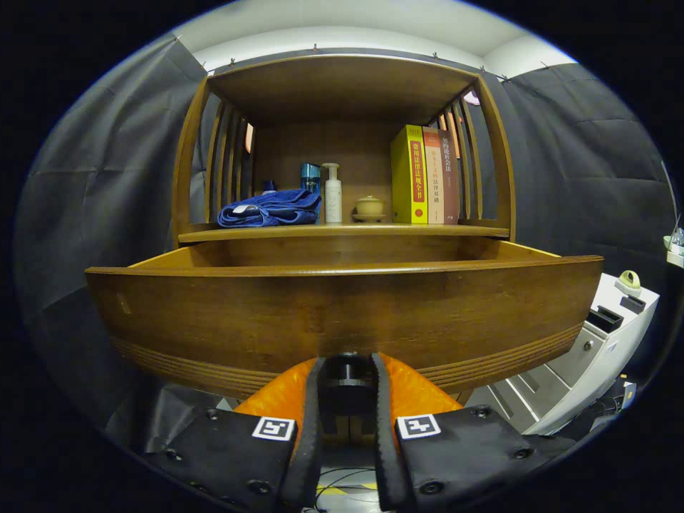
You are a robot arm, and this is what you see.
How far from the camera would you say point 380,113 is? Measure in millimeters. Approximately 566 mm.
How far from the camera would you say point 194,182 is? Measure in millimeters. Approximately 889 mm.
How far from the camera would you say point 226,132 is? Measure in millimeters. Approximately 436 mm.
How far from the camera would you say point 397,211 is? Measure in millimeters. Approximately 598 mm.
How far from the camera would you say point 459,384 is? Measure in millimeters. Approximately 153 mm.
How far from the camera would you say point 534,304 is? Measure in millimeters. Approximately 144 mm.
